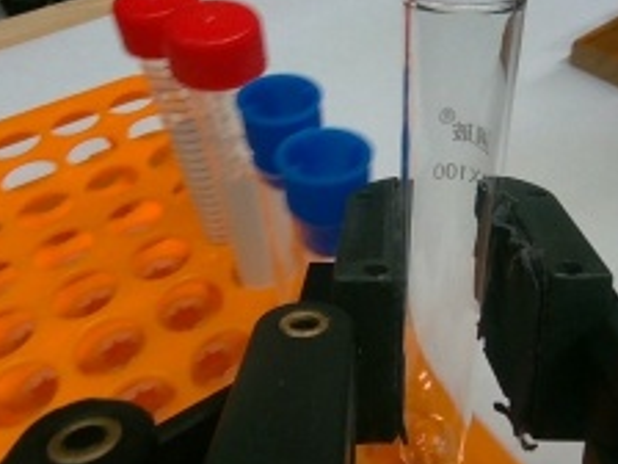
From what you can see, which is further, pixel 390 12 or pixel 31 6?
pixel 31 6

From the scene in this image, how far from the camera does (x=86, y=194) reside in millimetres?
212

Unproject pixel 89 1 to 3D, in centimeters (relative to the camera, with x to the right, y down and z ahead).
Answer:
(-17.2, -18.3, 49.5)

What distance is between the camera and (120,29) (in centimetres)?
14.4

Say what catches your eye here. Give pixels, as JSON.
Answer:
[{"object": "upright glass tube", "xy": [453, 211]}]

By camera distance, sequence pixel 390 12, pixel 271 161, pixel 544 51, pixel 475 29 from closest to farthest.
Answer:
1. pixel 475 29
2. pixel 271 161
3. pixel 544 51
4. pixel 390 12

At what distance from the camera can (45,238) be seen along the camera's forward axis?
7.88 inches

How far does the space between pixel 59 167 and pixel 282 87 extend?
136 mm

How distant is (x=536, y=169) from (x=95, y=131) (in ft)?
0.614

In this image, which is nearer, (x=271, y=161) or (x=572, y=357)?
(x=572, y=357)

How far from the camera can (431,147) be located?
6.8cm

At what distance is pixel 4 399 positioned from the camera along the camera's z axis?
162mm

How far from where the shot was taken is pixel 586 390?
0.221 ft

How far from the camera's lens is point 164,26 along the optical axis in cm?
12.6

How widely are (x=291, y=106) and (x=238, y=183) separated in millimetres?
34

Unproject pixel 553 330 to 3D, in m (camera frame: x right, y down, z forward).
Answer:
(0.028, 0.011, 0.067)

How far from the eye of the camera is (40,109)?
252 mm

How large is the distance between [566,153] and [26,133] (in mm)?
232
